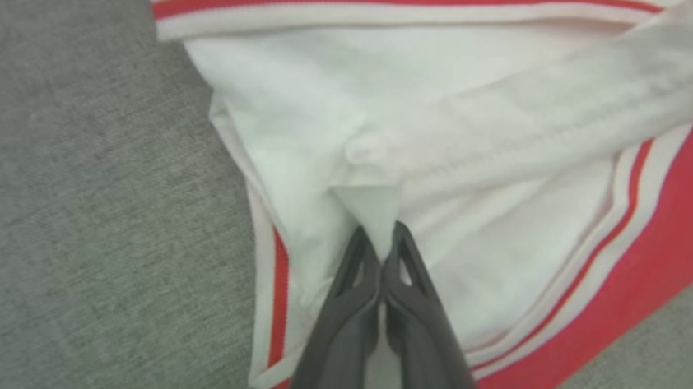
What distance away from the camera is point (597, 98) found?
114mm

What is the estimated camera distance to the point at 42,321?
0.320ft

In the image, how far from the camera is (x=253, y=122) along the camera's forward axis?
106 millimetres

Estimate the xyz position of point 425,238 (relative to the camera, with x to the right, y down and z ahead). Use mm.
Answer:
(21, 12, 108)

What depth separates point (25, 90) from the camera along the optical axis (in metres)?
0.104

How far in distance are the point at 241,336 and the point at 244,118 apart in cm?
5.6

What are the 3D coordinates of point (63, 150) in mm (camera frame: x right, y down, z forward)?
(-71, -11, 103)

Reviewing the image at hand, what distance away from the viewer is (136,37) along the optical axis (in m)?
0.108

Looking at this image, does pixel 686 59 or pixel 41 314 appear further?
pixel 686 59

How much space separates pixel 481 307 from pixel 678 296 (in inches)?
2.65

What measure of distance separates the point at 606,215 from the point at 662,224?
0.022 metres

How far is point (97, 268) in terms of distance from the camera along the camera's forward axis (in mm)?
100

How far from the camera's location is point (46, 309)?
0.098m

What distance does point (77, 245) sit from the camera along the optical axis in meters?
0.100

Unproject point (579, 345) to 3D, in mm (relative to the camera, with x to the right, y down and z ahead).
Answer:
(69, 45, 112)

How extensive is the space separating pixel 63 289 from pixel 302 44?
86 mm

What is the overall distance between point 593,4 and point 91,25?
0.145 meters

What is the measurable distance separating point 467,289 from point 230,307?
0.063 metres

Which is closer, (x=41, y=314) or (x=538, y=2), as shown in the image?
(x=41, y=314)

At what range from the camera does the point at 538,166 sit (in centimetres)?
11.0
